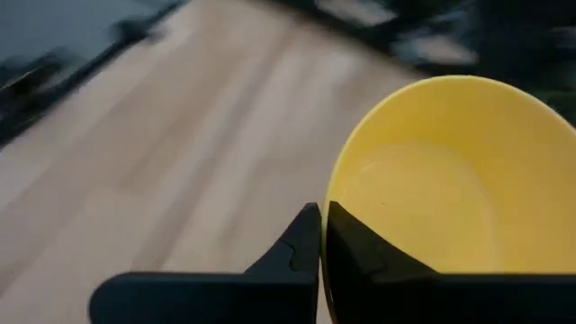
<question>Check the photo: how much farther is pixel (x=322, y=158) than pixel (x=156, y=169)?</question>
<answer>Approximately 7.2 cm.</answer>
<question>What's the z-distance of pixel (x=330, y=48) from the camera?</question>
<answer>Approximately 50.7 cm.</answer>
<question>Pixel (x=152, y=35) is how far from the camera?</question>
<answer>Approximately 39.8 cm.</answer>
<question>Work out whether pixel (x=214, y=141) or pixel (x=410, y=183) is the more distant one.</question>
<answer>Pixel (x=214, y=141).</answer>
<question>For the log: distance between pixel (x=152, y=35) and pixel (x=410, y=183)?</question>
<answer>Approximately 40.5 cm.</answer>
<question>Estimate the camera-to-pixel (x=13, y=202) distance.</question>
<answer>Approximately 24.0 cm.</answer>
